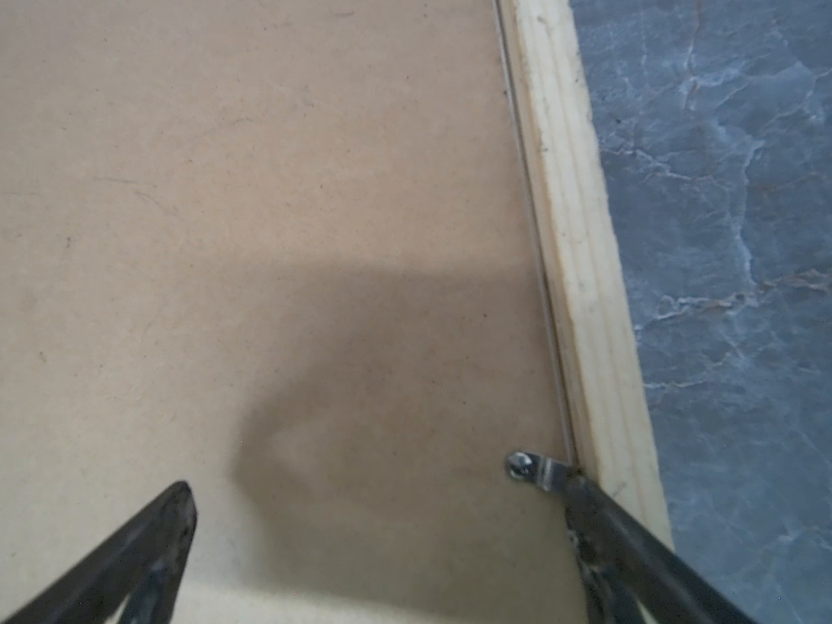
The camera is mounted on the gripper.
<question>Measure how far the wooden strip at (x=554, y=114) is from the gripper's fingertips.</question>
<answer>I'd put it at 10.7 cm.</answer>
